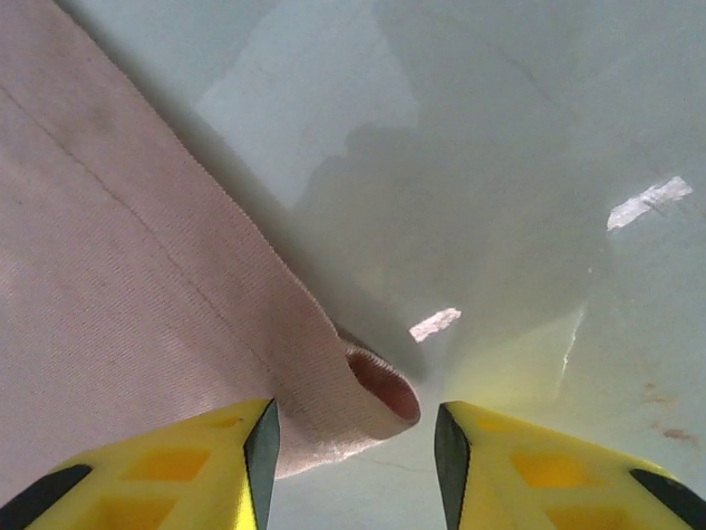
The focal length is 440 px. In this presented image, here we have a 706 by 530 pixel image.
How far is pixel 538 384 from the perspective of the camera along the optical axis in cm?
8.8

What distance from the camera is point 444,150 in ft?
0.229

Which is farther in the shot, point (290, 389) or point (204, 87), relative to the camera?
point (290, 389)

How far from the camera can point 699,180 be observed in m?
0.064

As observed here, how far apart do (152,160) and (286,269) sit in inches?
1.31

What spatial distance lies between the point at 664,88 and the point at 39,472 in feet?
0.665

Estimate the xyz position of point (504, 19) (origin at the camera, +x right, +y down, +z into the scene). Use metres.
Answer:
(0.021, -0.034, 0.060)

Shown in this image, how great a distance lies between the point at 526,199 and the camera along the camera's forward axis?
0.071m

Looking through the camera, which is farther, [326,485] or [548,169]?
[326,485]

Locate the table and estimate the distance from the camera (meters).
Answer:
(532,164), 0.068 meters

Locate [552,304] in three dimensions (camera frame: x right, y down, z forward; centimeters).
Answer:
(3.6, 0.7, 7.8)

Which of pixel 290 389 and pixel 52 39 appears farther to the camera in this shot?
pixel 290 389

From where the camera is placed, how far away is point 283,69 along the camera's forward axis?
70mm

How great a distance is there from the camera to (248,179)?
8.0 centimetres

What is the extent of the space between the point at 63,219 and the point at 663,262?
117mm

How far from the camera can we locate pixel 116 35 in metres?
0.073

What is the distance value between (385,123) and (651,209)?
4.3 centimetres

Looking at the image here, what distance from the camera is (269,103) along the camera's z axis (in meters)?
0.073
